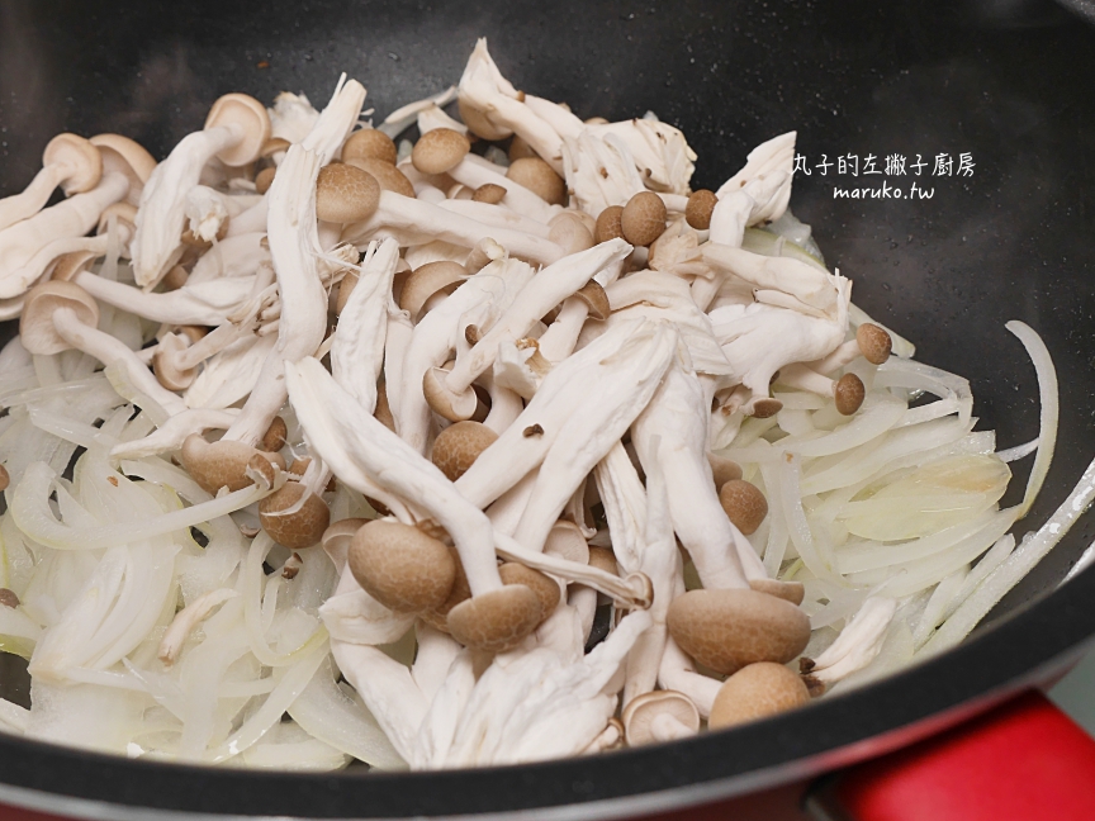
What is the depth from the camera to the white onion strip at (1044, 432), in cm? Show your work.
Edge pixels: (1014, 320), (1025, 515)
Actual size across the view ≈ 3.9 cm
Apparent size = √((1025 − 1014)² + (515 − 320)²) = 195 px
Focal length ≈ 1650 px
Distance = focal length × actual size ÷ apparent size = 1650 × 3.9 ÷ 195 = 33.0 cm
